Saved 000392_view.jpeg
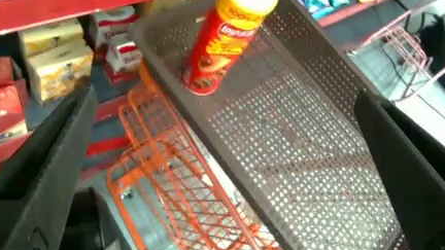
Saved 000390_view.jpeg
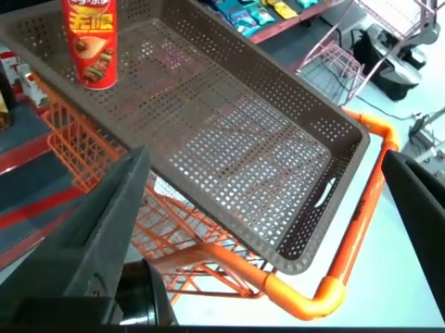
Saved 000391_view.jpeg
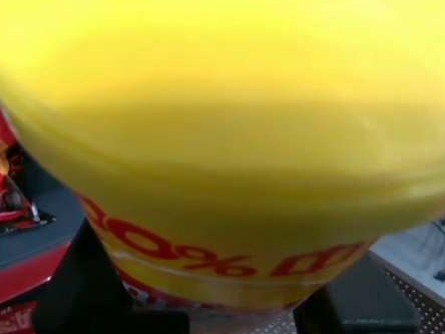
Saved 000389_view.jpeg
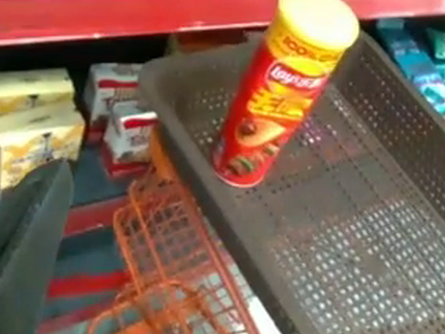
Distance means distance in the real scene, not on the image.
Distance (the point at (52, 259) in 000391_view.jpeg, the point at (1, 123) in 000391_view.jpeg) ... 19.4cm
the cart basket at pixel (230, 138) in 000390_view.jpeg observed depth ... 57.3cm
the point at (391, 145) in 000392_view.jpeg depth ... 10.3cm
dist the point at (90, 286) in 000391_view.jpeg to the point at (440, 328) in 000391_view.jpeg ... 69.8cm
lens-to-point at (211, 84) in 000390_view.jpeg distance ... 63.0cm
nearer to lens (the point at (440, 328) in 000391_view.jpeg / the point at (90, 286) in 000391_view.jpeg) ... the point at (90, 286) in 000391_view.jpeg
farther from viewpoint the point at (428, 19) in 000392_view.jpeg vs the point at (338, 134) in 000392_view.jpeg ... the point at (428, 19) in 000392_view.jpeg
